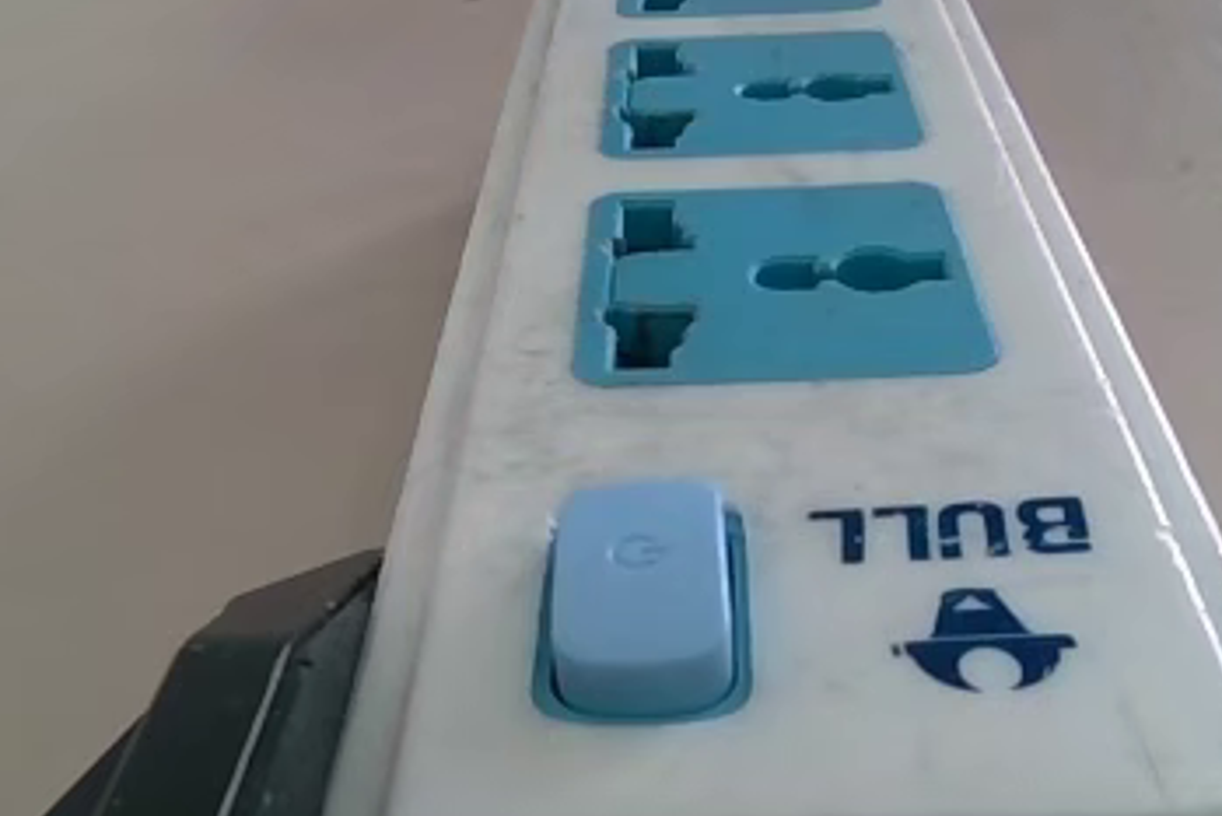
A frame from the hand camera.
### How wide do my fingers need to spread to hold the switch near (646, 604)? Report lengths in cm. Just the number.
1.1

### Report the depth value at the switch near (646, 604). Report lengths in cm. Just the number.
8.1

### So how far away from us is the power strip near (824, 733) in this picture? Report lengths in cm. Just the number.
7.7

